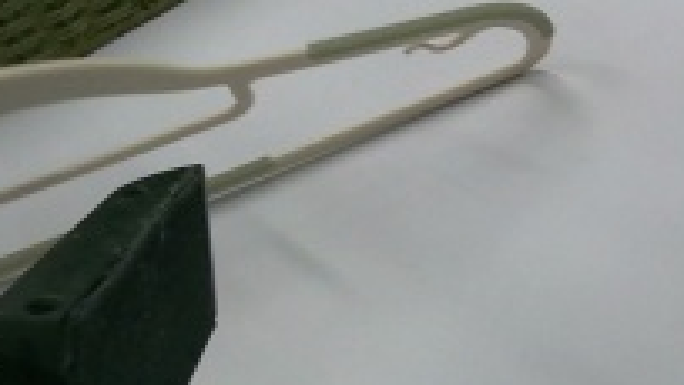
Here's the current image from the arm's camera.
Q1. distance camera the spot at pixel 122,142
No need to be exact. Spell it out.
A1. Thirty-seven centimetres.

Q2. how about the spot at pixel 38,286, is it farther than 10 centimetres from the camera
Write 1 for yes and 0 for no.
A2. 0

Q3. please estimate depth for the spot at pixel 528,222
No need to be exact. Spell it out.
A3. Twenty-seven centimetres.

Q4. Am I right that the spot at pixel 447,369 is closer to the camera than the spot at pixel 353,202, or not? Write 1 for yes and 0 for no.
A4. 1

Q5. The spot at pixel 353,202 is how far from the spot at pixel 447,369? No need to be exact. Spell it out.
A5. Nine centimetres.

Q6. What's the distance to the spot at pixel 662,343 from the camera position? No need to be exact. Spell it out.
A6. Twenty-two centimetres.

